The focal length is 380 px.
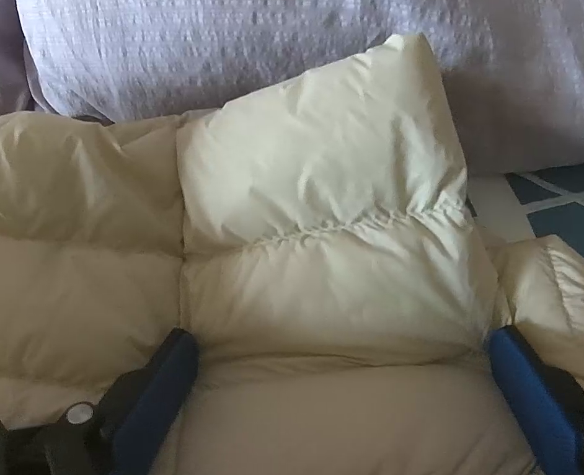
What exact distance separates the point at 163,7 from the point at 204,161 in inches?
2.48

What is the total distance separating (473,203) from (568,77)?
0.079 metres

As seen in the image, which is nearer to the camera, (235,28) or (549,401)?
(549,401)

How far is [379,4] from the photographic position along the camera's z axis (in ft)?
0.355

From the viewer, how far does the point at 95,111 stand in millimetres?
170

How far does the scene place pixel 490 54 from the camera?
0.382 feet

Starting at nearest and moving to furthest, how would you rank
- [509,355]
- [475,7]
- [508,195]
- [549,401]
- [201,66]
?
[549,401], [509,355], [475,7], [201,66], [508,195]

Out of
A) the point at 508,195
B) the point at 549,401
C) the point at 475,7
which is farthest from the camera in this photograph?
the point at 508,195

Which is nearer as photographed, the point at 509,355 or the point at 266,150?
the point at 509,355

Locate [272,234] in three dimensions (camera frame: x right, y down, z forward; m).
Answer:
(-0.006, -0.001, 0.114)

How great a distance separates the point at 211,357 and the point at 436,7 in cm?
14.1

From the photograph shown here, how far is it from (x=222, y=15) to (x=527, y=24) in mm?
121

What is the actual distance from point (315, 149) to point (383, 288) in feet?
0.138

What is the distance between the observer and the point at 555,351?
0.084 m

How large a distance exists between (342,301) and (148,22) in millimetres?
123

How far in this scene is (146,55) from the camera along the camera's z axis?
0.133 m

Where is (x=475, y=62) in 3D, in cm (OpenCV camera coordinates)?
(6.6, -6.5, 11.8)

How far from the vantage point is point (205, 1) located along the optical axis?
114mm

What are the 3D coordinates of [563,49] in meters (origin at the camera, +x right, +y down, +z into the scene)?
(0.117, -0.085, 0.121)

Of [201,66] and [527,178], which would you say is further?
[527,178]

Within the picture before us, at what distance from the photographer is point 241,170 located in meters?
0.114

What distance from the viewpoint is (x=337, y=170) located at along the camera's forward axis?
0.101 m

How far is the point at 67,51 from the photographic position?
13.9 centimetres
